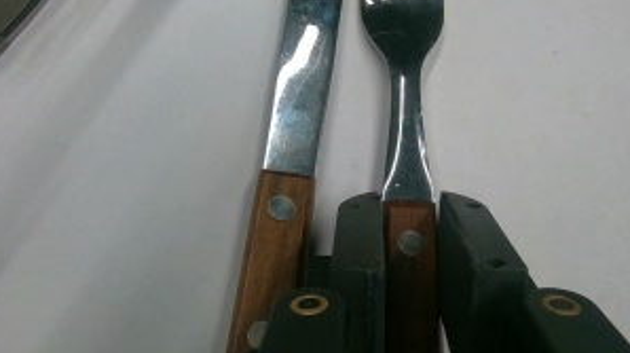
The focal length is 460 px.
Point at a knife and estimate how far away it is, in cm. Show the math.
Position in the image: (284, 187)
Opposite edges: (265, 152), (315, 161)
Apparent span = √((315 − 265)² + (161 − 152)²) = 51 px
Physical span ≈ 1.2 cm
Depth = focal length × physical span ÷ apparent span = 460 × 1.2 ÷ 51 = 10.8 cm
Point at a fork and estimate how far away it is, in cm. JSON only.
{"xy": [402, 7], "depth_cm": 13.0}
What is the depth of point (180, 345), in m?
0.100
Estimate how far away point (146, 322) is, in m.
0.101
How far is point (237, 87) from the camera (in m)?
0.122
